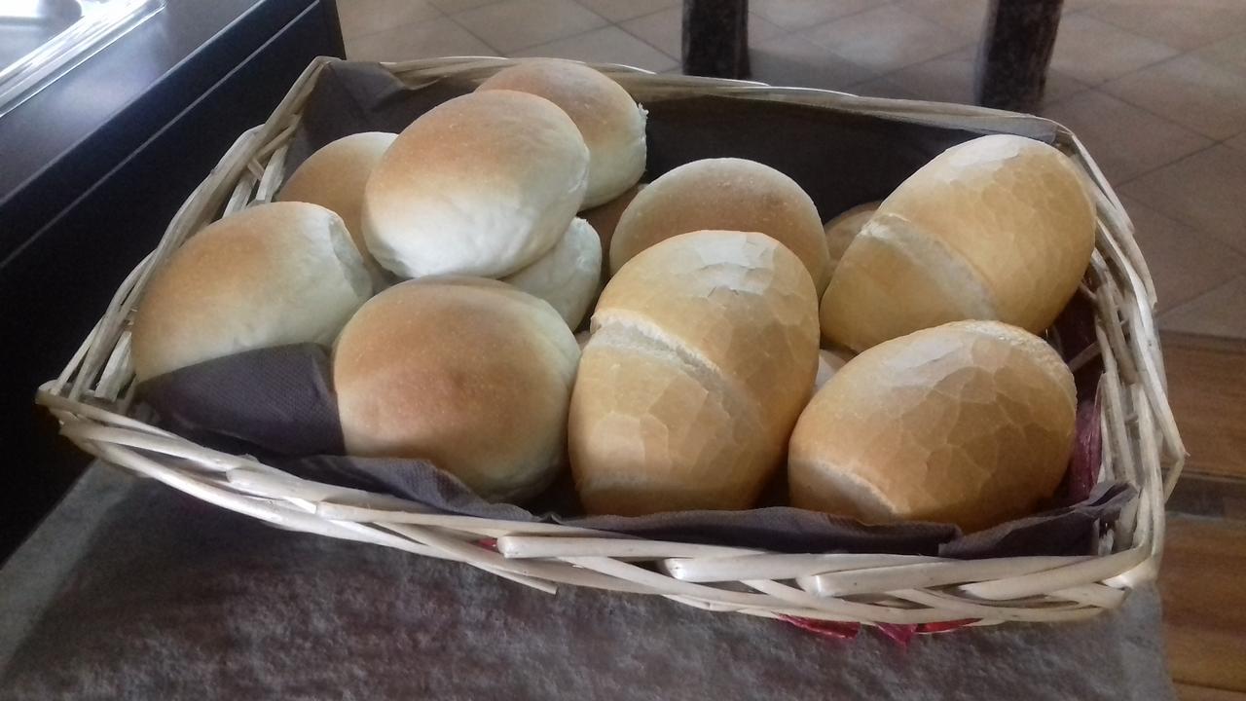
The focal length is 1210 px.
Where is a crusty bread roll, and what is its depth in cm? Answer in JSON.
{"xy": [937, 429], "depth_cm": 39.7}
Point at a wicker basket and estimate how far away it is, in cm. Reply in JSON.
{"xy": [683, 564], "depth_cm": 37.3}
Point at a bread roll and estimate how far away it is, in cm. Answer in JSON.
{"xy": [693, 376], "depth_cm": 42.2}
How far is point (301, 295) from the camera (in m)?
0.467
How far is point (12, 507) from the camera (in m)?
0.508
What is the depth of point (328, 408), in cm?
43.8
